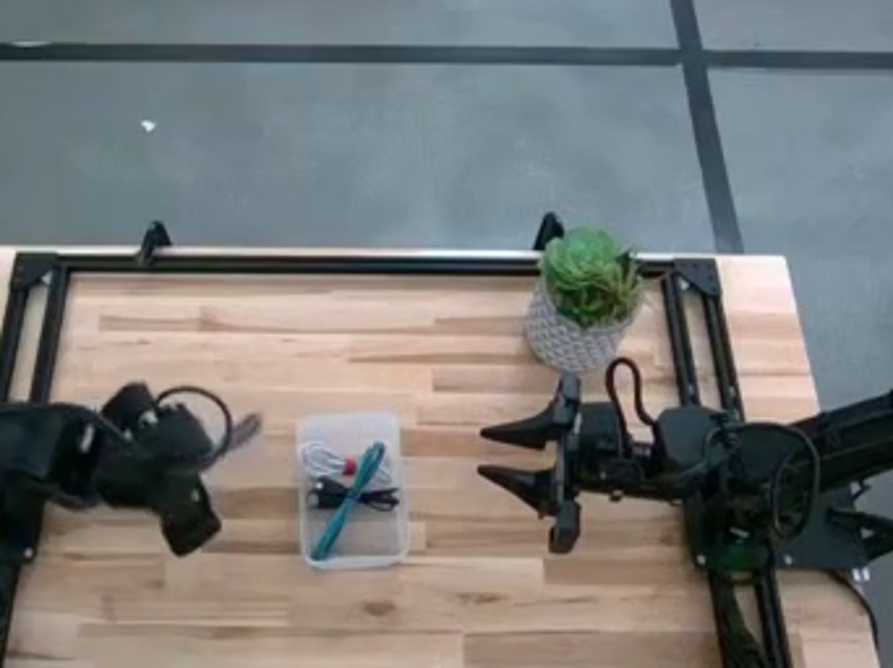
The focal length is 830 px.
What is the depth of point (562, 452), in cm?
83.2
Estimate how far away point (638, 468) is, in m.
0.798
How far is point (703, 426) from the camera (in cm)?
73.4
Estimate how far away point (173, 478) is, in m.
0.747
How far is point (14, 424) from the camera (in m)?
0.721
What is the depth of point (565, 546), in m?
0.782
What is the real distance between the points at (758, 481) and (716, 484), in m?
0.042
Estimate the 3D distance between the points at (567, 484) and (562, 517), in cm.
5.0
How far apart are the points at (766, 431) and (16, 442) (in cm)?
69.0
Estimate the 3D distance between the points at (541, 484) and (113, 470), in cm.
39.6
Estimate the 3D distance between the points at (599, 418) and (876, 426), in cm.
24.5
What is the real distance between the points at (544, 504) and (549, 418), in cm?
8.7
